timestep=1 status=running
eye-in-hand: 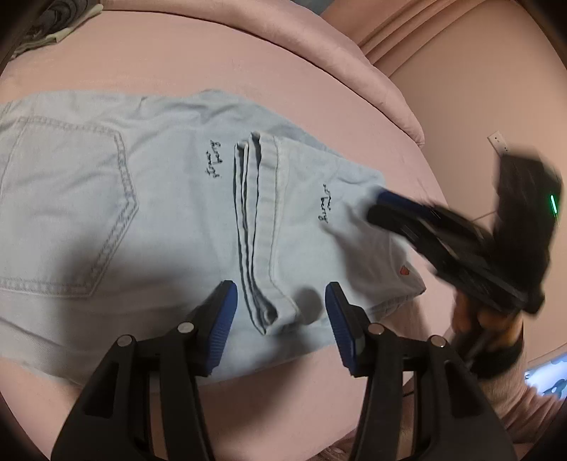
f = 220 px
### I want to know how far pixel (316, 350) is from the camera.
approx. 12.7 cm

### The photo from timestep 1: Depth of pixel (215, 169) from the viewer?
approx. 13.3 cm

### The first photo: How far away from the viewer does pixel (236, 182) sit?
approx. 13.8 cm

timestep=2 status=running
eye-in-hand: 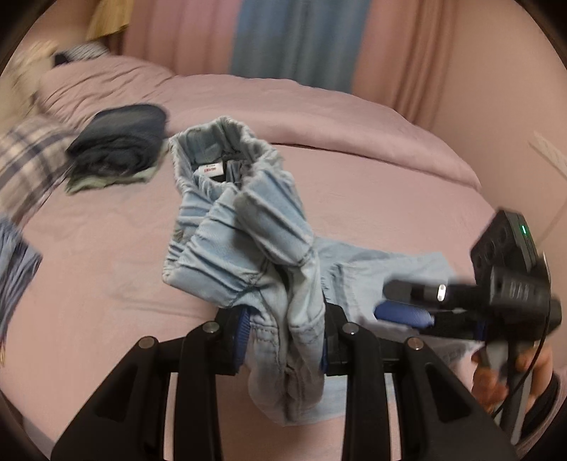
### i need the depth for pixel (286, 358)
approx. 9.1 cm

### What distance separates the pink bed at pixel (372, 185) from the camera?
approx. 43.3 cm

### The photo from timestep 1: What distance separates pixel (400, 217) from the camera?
approx. 14.3 cm

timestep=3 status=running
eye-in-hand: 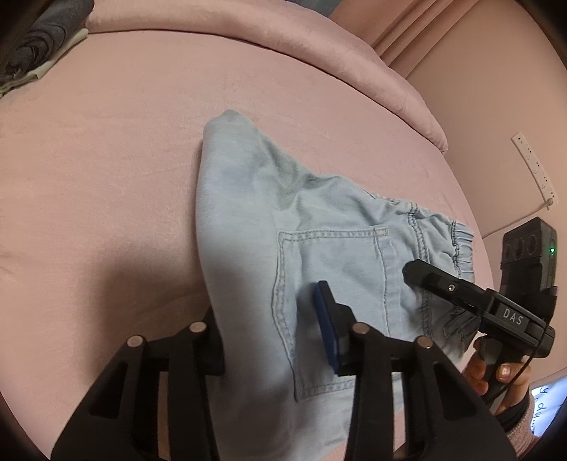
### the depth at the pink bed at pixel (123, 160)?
approx. 11.0 cm

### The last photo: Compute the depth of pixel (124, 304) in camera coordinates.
approx. 8.3 cm

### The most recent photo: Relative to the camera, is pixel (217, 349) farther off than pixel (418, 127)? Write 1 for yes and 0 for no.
0

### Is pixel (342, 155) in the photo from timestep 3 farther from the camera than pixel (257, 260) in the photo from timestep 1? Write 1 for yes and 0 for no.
1

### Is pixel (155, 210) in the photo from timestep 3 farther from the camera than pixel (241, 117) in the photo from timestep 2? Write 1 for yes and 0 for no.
0

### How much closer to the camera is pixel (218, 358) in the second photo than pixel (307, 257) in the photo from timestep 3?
6.8 cm

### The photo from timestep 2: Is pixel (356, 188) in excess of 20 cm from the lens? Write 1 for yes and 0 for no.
1

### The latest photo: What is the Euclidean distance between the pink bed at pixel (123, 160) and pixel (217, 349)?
approx. 13.0 cm

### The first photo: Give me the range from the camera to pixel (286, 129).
approx. 19.5 cm

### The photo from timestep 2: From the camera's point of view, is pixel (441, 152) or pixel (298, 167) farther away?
pixel (441, 152)

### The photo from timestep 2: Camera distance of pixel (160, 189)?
approx. 31.0 cm

